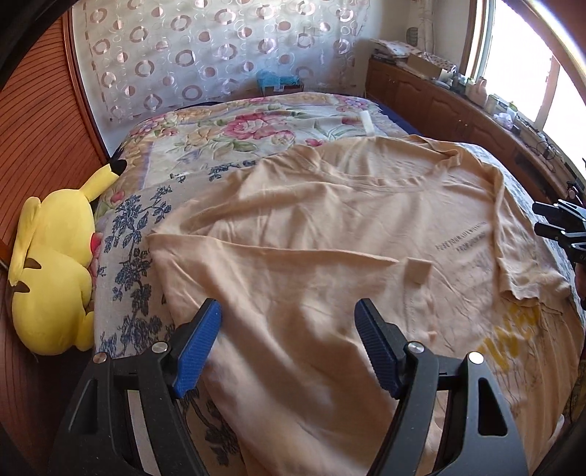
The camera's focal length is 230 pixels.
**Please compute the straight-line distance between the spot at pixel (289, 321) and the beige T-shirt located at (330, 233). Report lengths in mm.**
73 mm.

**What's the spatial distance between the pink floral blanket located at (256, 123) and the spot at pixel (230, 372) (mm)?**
946 mm.

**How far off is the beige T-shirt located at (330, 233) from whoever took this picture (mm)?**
163 mm.

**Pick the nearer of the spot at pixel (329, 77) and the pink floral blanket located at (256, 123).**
The pink floral blanket located at (256, 123).

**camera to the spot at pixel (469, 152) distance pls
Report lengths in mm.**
246 mm.

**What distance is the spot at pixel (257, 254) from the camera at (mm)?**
148 mm.

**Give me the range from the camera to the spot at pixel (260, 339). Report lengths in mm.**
108 mm.

